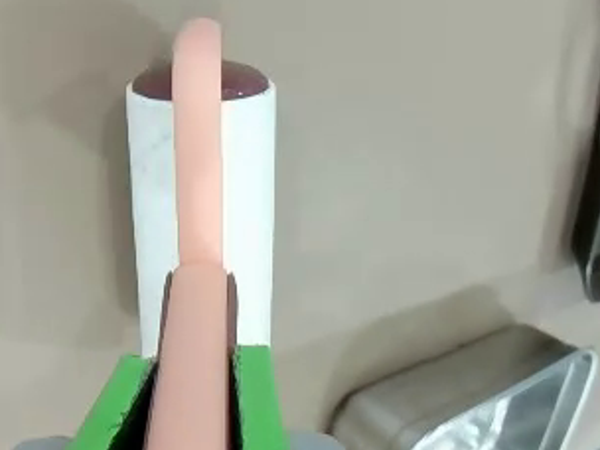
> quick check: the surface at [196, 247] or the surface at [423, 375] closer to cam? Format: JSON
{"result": "surface at [196, 247]"}
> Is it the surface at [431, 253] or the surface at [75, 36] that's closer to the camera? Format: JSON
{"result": "surface at [75, 36]"}
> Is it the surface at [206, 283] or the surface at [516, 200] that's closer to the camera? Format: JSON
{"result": "surface at [206, 283]"}
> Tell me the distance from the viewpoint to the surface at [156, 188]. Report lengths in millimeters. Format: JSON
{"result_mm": 205}
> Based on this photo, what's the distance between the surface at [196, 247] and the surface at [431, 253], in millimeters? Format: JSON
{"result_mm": 200}
